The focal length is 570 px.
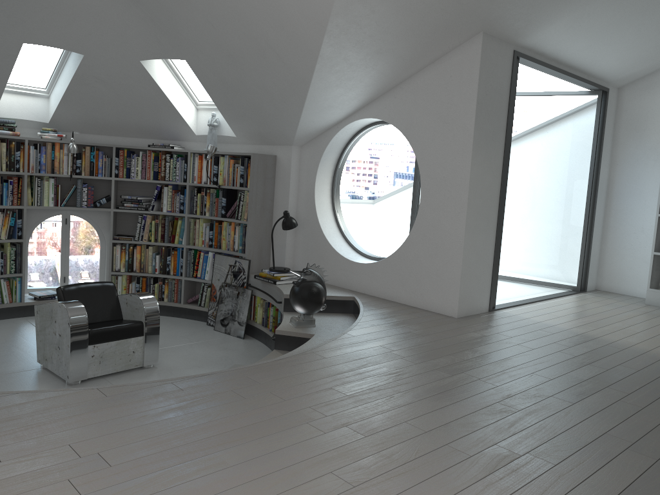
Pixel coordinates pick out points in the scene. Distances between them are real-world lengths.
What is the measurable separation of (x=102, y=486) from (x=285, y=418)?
894 mm

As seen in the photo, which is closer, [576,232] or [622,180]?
[622,180]

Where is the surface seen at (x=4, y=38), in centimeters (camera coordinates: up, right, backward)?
(178, -303, -532)

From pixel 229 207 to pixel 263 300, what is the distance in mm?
1270

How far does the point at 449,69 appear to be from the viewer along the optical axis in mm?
5031

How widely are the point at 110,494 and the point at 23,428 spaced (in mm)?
694

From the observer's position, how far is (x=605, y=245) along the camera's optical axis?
7.00 meters

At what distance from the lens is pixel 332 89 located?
526cm

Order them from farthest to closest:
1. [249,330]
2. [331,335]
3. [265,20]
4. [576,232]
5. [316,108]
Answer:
[576,232]
[249,330]
[316,108]
[331,335]
[265,20]

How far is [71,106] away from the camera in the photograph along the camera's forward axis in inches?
258

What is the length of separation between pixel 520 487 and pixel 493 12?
362 cm

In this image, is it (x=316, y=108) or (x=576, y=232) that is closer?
(x=316, y=108)

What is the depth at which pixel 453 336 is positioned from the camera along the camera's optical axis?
4376 mm

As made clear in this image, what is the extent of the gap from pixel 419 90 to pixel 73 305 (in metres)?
3.56

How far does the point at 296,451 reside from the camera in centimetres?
238

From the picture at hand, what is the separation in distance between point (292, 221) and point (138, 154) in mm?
2413

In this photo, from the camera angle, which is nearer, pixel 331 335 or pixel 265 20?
pixel 265 20

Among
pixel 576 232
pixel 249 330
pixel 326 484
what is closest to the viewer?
pixel 326 484

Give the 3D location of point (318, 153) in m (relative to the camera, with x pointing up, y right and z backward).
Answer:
(0.85, -0.12, -6.28)

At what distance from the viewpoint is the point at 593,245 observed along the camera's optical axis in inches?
270

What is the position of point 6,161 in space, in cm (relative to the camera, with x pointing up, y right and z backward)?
(76, -357, -630)

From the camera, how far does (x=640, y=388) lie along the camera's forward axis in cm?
347

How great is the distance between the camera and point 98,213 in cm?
718
